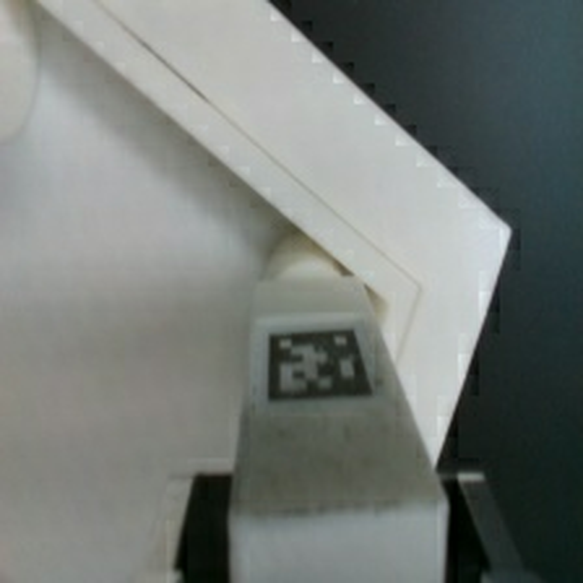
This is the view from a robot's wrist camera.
point-to-point distance the spot at pixel <154, 461>–the spot at pixel <126, 222> (cm): 5.2
measured depth of the spot at pixel <126, 222> (cm): 14.2
the spot at pixel <404, 227> camera depth (cm): 11.9
farther one between the spot at pixel <162, 79> and the spot at pixel <154, 461>: spot at pixel <154, 461>
the spot at pixel <199, 94> ↔ the spot at pixel <404, 227> distance (cm): 6.1
viewer distance to the spot at pixel <199, 94> (cm): 11.2
true distance the spot at pixel <162, 79> to the spot at pixel <76, 402> (cm): 8.1
the spot at pixel <76, 402> distance from lens (cm): 15.1
